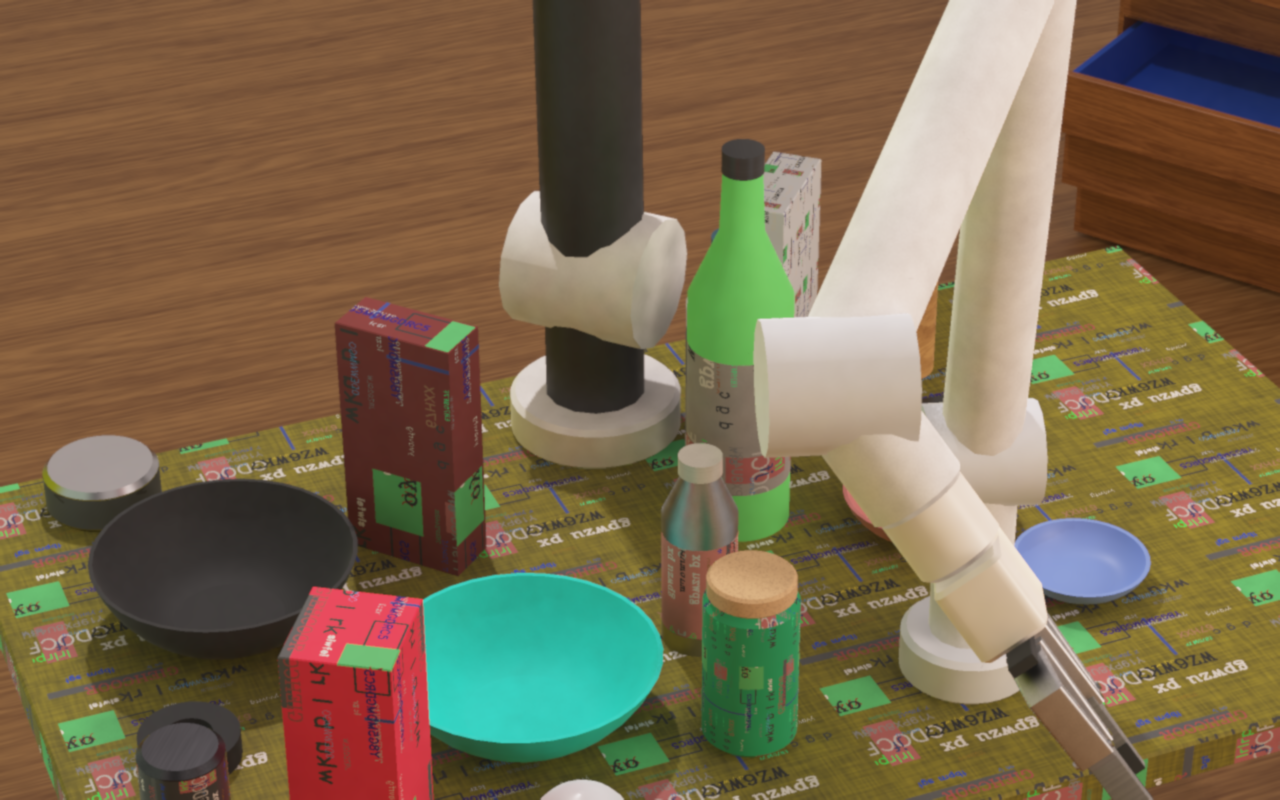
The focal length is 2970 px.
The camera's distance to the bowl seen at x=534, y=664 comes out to 2.03 m.
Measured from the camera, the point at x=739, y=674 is 1.91 m away.
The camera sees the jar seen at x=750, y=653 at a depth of 1.90 m.
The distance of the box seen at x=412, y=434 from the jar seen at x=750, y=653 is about 0.32 m.
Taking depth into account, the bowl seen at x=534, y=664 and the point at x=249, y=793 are 0.22 m apart.
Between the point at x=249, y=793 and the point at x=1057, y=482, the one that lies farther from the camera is the point at x=1057, y=482.
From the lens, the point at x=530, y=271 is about 2.19 m away.
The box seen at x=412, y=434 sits 2.08 m from the camera.
